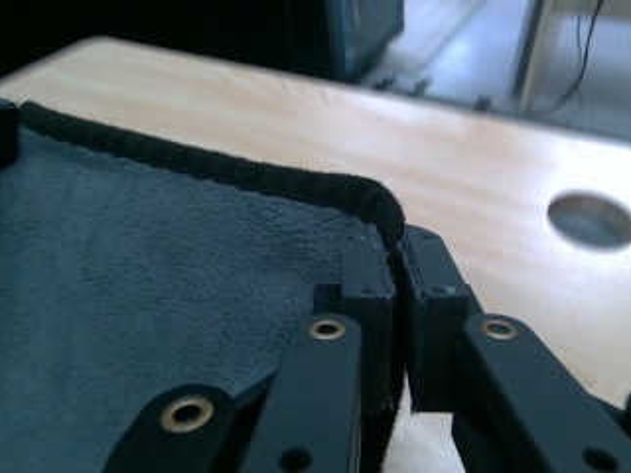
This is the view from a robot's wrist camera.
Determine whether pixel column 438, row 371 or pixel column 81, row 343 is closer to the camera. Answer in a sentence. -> Pixel column 438, row 371 is nearer the lens.
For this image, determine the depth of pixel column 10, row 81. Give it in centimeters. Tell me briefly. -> Estimated at 49.7 centimetres.
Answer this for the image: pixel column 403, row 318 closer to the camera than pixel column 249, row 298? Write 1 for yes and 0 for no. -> 1
